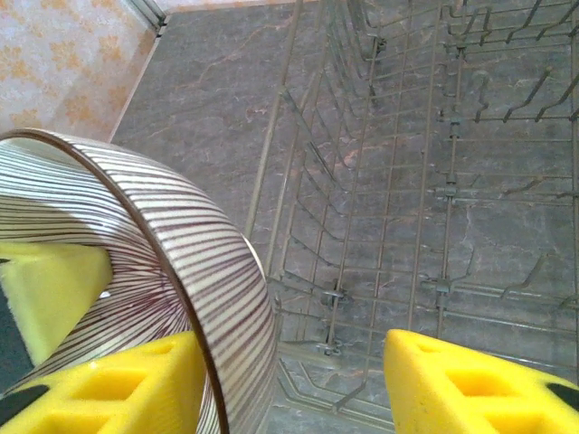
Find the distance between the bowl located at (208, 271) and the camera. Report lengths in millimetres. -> 71 millimetres.
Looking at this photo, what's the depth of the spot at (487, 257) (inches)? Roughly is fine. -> 14 inches.
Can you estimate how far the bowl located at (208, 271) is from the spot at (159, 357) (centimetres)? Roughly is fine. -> 2 centimetres.
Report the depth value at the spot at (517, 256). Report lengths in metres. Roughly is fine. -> 0.36 metres.
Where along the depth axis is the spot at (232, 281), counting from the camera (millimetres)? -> 76 millimetres.
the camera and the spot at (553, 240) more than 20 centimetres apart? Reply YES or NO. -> YES.
